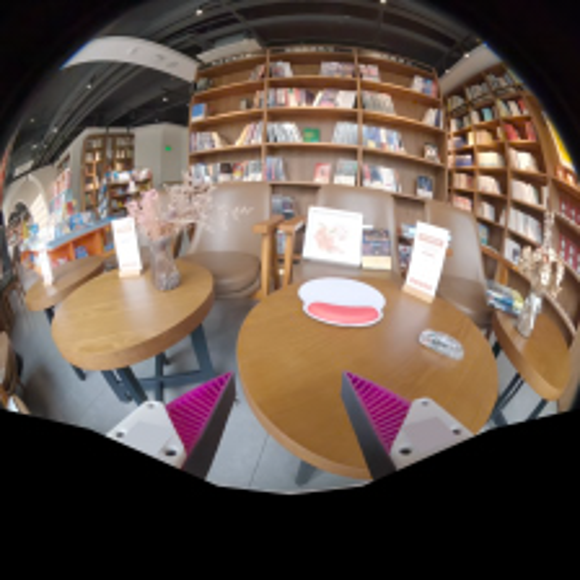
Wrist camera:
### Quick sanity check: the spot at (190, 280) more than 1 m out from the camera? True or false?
false

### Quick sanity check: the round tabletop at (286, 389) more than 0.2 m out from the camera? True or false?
true

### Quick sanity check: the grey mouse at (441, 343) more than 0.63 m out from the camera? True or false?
false

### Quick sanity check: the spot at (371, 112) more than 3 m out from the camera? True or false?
false

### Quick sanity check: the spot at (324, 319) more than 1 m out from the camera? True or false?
false

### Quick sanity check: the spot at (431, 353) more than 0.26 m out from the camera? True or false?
true

